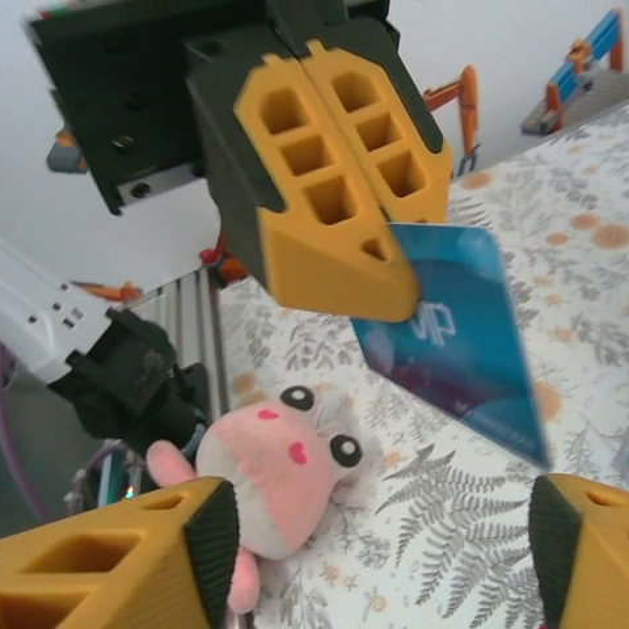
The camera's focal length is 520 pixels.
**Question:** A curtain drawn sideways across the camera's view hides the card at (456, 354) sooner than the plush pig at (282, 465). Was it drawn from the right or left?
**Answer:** Right

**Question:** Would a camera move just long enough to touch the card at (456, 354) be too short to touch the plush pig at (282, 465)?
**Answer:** Yes

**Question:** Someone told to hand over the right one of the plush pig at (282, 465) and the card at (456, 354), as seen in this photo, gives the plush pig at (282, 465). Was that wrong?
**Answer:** Yes

